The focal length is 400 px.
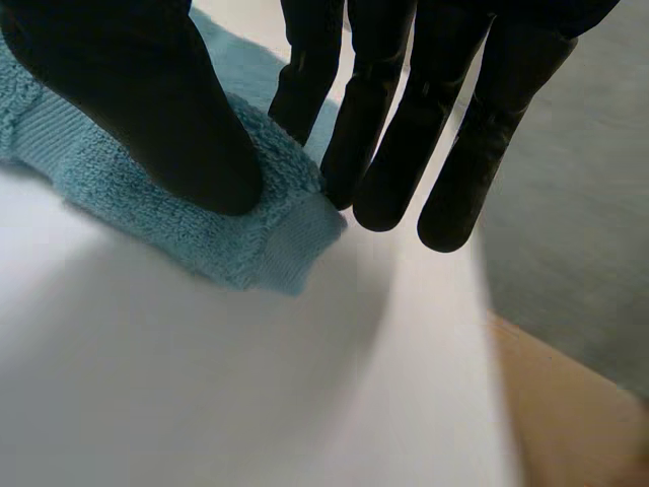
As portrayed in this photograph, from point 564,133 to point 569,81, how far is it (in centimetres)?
7.3

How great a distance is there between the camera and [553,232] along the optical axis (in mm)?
670

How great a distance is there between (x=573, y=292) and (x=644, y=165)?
0.251 metres

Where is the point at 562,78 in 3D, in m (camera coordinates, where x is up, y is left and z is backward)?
(0.222, -0.331, -0.543)

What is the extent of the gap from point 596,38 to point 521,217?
27.4cm

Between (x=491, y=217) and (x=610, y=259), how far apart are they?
0.692 ft

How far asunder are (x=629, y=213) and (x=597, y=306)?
19.7 cm

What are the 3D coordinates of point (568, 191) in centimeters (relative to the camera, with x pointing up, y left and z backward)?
(7.7, -39.1, -62.6)

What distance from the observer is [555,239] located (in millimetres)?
676

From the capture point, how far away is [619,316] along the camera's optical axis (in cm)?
72.7

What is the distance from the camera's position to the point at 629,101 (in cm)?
53.9

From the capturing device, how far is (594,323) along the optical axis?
749 mm

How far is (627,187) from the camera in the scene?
23.65 inches

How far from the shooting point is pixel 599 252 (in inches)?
26.32

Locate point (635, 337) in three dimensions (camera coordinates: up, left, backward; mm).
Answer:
(-183, -592, -745)

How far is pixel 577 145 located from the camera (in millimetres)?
586

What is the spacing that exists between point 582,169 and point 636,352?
1.372 feet

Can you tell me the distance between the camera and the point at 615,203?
2.028 feet
